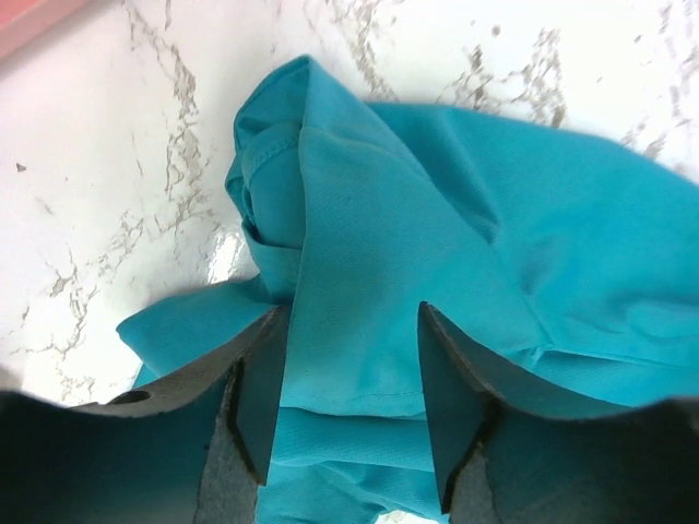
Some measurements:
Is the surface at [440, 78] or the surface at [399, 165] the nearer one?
The surface at [399, 165]
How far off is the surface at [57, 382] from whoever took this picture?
Approx. 0.220 m
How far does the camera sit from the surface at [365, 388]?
Approx. 0.192 m
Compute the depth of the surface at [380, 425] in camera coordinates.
Approx. 0.205 m
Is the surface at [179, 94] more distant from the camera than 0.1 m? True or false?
True
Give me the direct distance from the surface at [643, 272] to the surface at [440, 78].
Approx. 0.162 m
